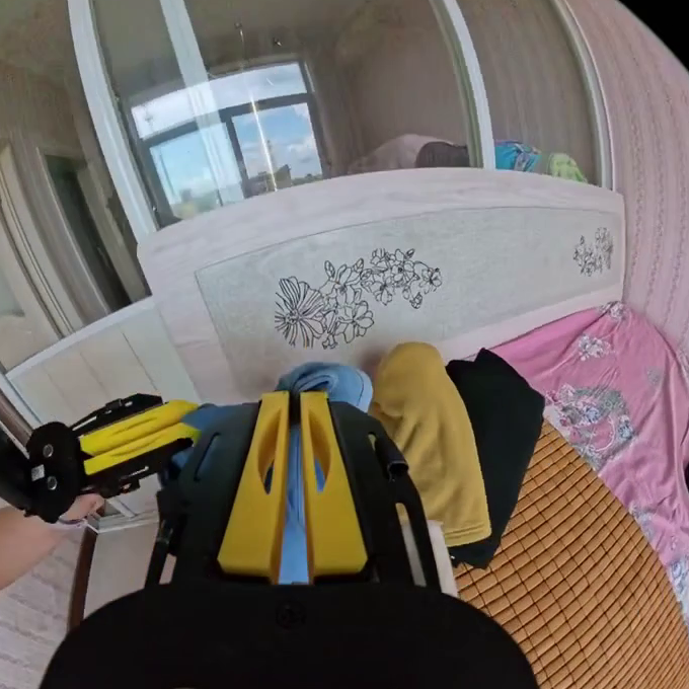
What is the depth value of pixel <219, 303>? Answer in centimeters. Just the number.
=> 58.4
What is the depth value of pixel <459, 243>? Answer in centimeters. Just the number.
=> 70.9
What is the depth value of pixel <502, 398>? Answer in centimeters. Just the number.
=> 45.6
What is the depth value of pixel <87, 322>? Answer in centimeters. Just the number.
=> 62.7
What is the depth value of pixel <426, 221>? Answer in centimeters. Just the number.
=> 66.3
What is the depth value of pixel <414, 305>? Answer in centimeters. Just the number.
=> 72.5
Tell me the distance from the viewpoint to pixel <464, 228>. Answer in centimeters. Just the number.
=> 70.0
